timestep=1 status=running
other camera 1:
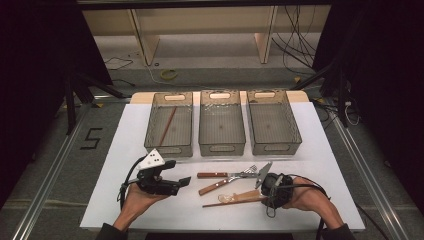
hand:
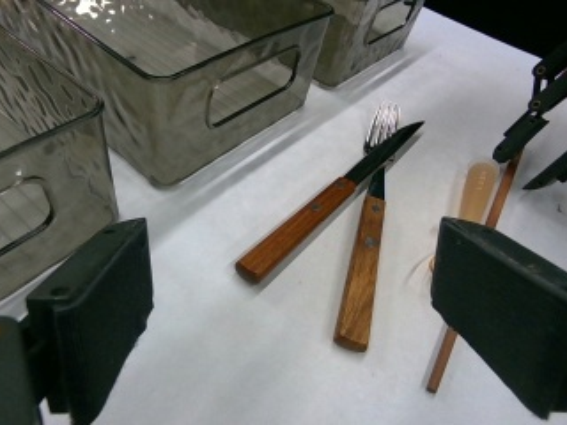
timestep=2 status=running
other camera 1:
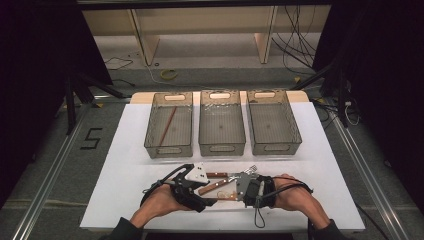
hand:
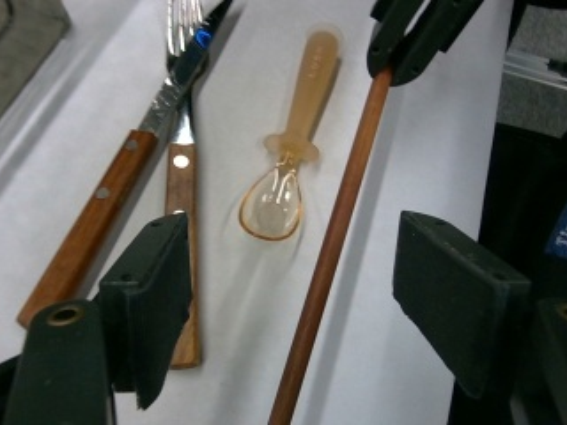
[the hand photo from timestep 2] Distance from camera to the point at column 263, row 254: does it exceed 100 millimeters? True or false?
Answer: true
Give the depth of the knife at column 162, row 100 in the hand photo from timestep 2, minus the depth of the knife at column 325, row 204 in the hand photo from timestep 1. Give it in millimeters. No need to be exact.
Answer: -40 millimeters
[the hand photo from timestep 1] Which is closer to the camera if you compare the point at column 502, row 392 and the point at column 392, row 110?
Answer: the point at column 502, row 392
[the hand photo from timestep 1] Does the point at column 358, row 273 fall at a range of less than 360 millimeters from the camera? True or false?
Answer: true
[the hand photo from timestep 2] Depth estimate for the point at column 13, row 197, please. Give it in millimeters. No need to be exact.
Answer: 173 millimeters
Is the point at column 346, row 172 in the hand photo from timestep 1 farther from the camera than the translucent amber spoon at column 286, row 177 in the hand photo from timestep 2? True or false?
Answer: true
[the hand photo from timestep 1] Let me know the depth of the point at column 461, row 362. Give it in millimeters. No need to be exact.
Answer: 198 millimeters
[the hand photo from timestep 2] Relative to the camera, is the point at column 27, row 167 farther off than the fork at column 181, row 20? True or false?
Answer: false
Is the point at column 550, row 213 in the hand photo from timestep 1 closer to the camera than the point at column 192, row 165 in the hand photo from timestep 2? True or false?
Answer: false
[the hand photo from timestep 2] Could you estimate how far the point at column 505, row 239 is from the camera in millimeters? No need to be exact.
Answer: 231 millimeters
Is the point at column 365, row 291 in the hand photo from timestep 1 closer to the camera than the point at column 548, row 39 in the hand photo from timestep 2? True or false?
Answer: true
